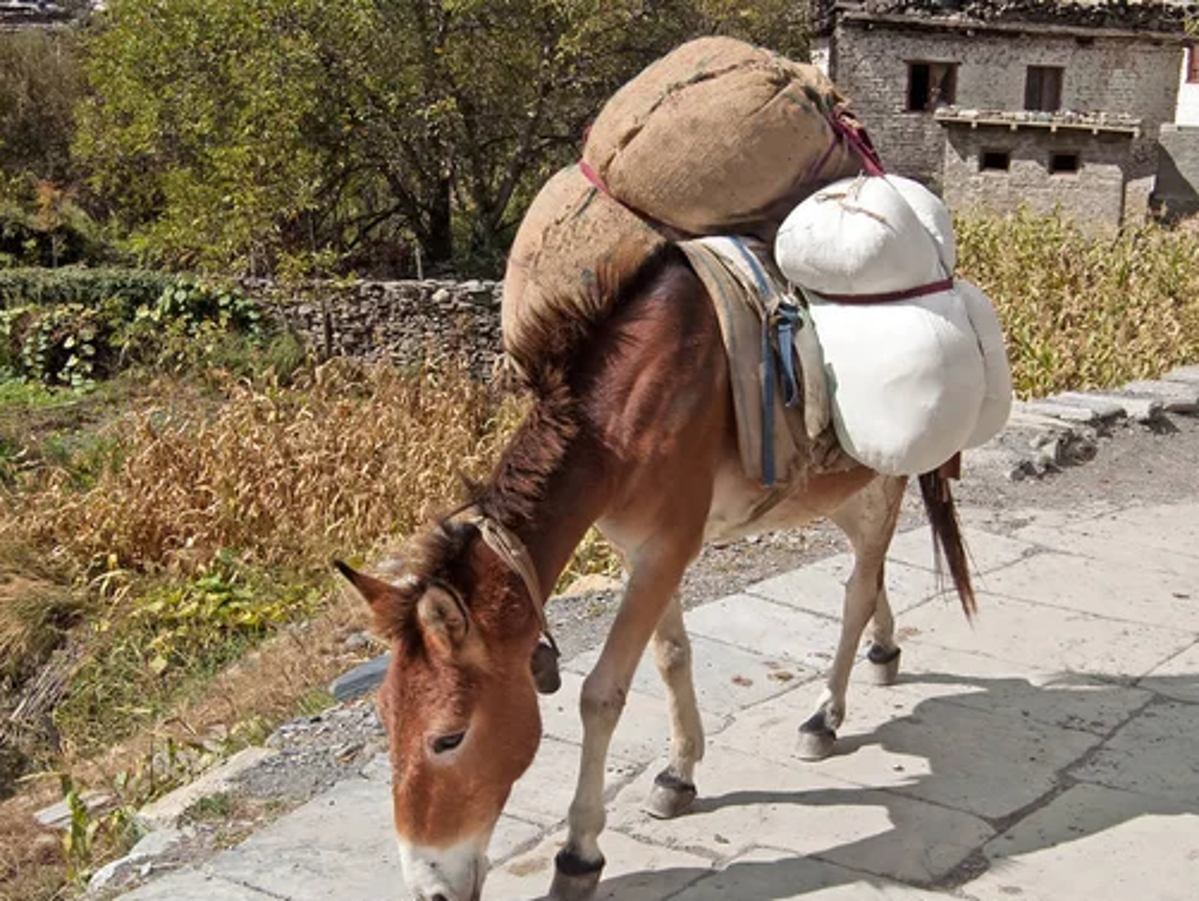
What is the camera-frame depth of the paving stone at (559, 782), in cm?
417.2
